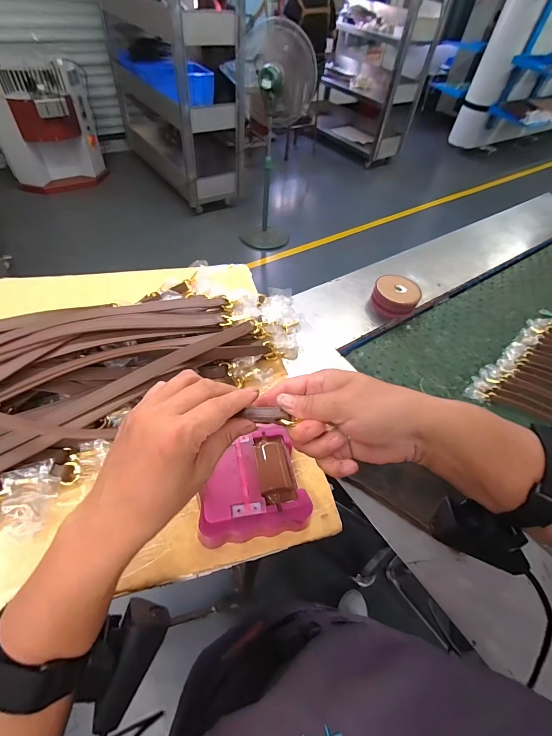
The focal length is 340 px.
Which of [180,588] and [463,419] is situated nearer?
[463,419]

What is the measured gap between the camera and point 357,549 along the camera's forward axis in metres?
1.255

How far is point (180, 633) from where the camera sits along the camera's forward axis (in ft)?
3.609

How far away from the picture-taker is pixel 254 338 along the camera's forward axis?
45.1cm

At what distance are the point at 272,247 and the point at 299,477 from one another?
2.443 meters

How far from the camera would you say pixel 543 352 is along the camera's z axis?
33.93 inches

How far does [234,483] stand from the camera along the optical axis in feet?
1.074

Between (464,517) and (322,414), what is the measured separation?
0.142 m

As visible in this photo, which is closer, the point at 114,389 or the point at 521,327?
the point at 114,389

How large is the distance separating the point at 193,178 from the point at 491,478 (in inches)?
108.68

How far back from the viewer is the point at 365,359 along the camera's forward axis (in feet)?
2.692

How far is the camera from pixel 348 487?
0.592 meters

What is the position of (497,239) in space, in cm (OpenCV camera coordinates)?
(79.0, -46.0, 120.7)

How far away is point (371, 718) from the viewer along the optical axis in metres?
0.212

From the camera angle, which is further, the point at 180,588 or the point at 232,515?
the point at 180,588

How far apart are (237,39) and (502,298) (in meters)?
2.249

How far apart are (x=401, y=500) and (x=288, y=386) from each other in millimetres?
417

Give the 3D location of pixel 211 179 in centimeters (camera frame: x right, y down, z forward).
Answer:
(-48.9, -142.1, 254.3)

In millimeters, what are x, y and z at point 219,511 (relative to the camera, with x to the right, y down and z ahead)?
(-52, 132, 311)

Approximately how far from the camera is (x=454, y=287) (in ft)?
3.330

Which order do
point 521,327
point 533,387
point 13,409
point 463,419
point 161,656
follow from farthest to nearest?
1. point 161,656
2. point 521,327
3. point 533,387
4. point 13,409
5. point 463,419

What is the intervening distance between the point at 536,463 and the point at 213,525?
0.261 m

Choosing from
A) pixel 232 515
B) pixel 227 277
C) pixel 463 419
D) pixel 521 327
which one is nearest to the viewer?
pixel 463 419
